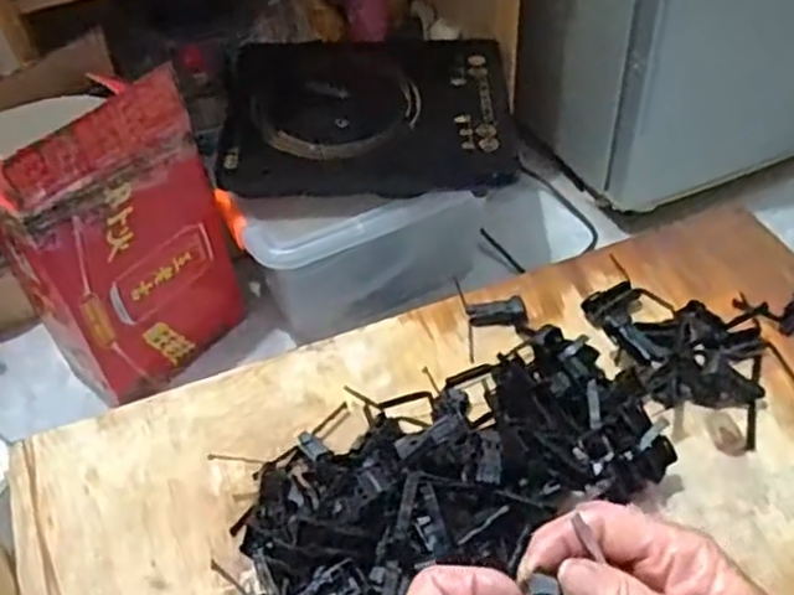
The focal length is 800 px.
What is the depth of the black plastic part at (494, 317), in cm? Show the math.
Endpoints: (456, 278), (473, 363)
True size ≈ 6.9 cm
Size in the image = √((473 − 456)² + (363 − 278)²) = 87 px
Depth = focal length × true size / size in the image = 800 × 6.9 / 87 = 63.4 cm
